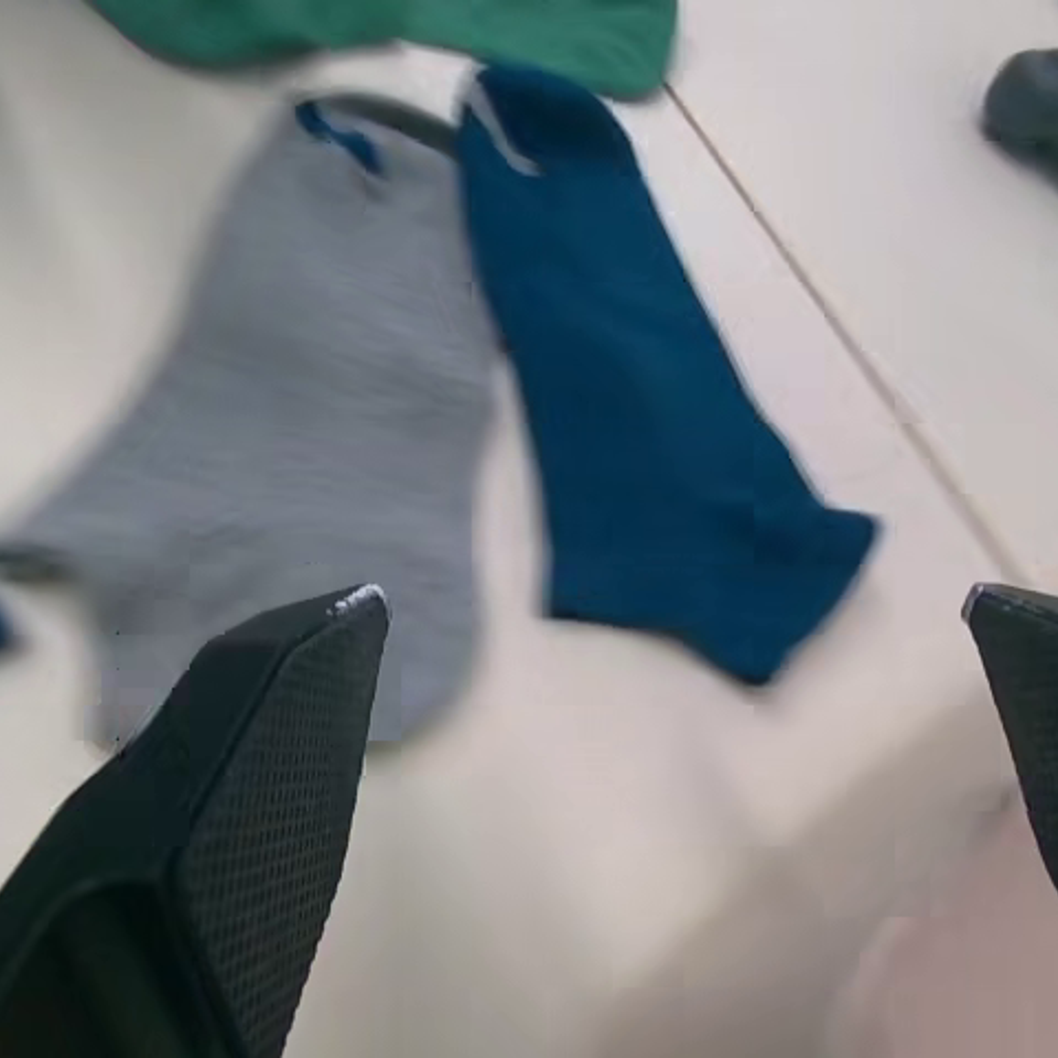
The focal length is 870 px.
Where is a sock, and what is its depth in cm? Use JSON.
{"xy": [693, 534], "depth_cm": 22.7}
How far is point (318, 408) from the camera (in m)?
0.202
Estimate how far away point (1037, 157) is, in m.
0.435
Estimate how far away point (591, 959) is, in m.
0.170
